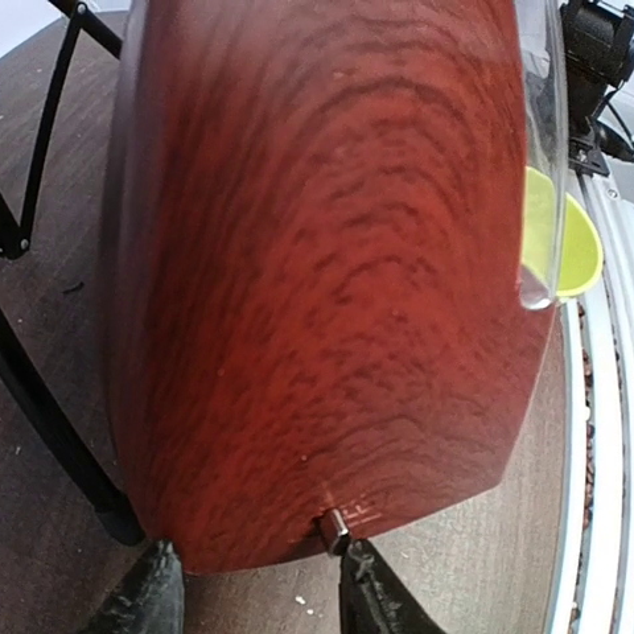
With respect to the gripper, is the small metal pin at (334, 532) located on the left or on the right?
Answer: right
